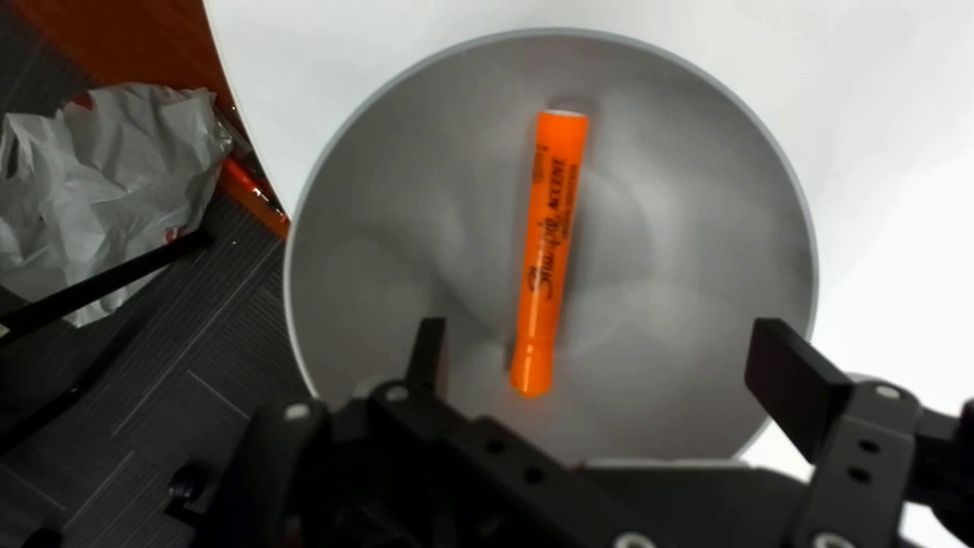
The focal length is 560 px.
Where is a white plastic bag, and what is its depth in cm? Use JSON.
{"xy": [114, 183], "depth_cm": 75.5}
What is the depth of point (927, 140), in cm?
22.0
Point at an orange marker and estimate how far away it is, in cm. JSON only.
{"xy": [550, 251], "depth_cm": 21.5}
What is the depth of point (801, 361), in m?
0.132
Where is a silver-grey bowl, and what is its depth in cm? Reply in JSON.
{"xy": [685, 227], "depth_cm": 22.2}
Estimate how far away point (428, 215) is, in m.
0.220
